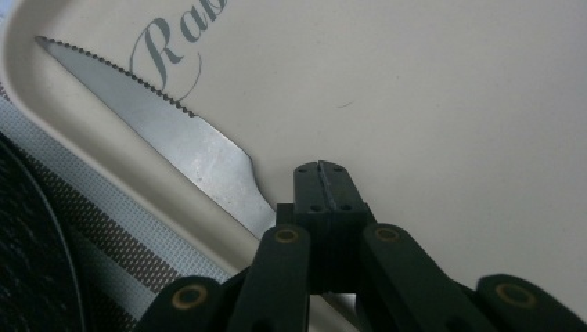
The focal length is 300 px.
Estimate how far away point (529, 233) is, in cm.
11.3
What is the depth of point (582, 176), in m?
0.115
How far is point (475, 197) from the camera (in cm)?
11.4
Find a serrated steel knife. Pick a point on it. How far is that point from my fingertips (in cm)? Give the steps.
Where the fingertips would meet: pixel (319, 186), depth ≈ 11.4 cm
Serrated steel knife: pixel (172, 132), depth ≈ 11.7 cm
Ahead = object depth − fingertip depth = 11.7 − 11.4 = 0.3 cm
Right of the fingertips ≈ -5.7 cm
Down from the fingertips ≈ -2.1 cm
Total distance = √(ahead² + right² + down²) = √(0.3² + (-5.7)² + (-2.1)²) = 6.1 cm
